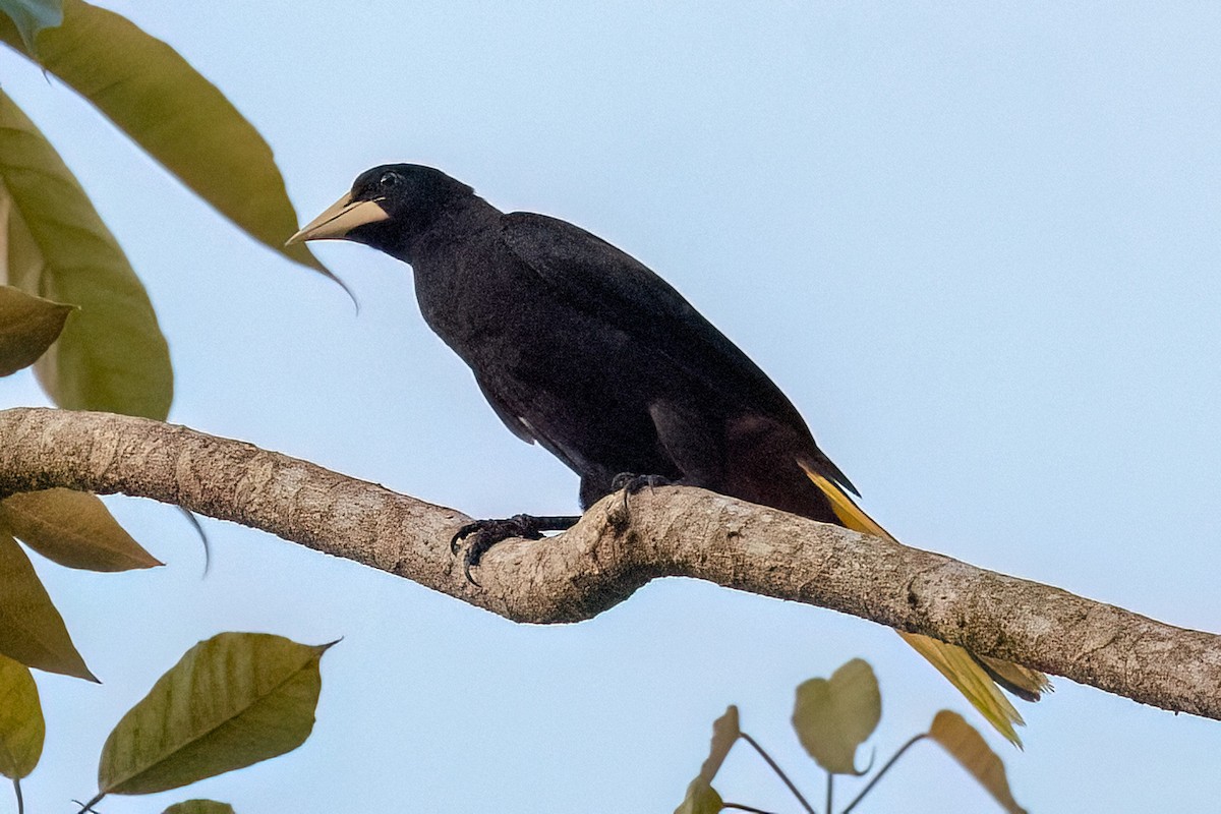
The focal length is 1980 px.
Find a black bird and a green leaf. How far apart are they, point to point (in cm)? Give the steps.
Black bird: at (613, 371), depth: about 95.6 cm
Green leaf: at (215, 714), depth: about 74.9 cm
Gap in the image plane: about 20.1 cm
Depth gap = 95.6 - 74.9 = 20.7 cm
Straight-line distance = sqrt(gap in the image plane^2 + depth gap^2) = sqrt(20.1^2 + 20.7^2) = 28.9 cm
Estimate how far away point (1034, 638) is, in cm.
64.2
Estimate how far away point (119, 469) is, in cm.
80.5
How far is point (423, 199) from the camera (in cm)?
105.1
